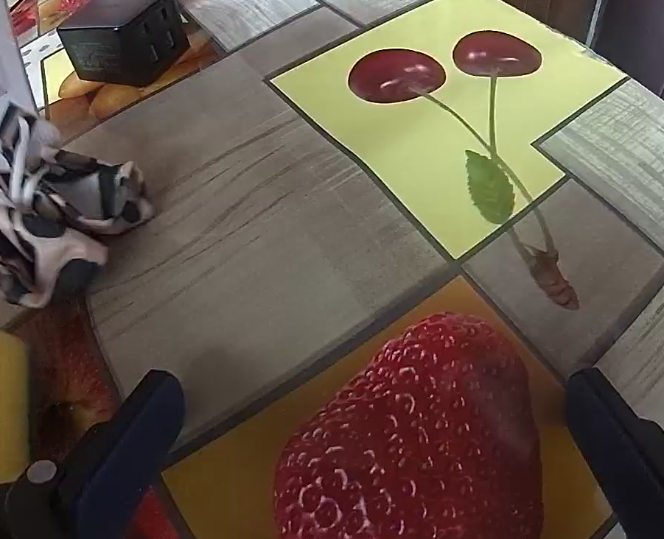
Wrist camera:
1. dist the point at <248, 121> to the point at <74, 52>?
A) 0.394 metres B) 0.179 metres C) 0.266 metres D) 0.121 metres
D
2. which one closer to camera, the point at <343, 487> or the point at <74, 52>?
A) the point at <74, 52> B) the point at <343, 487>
B
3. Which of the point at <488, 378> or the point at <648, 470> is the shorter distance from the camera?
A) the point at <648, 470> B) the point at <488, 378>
A
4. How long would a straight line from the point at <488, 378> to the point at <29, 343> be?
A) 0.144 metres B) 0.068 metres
A
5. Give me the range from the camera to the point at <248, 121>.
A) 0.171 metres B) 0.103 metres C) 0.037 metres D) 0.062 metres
A
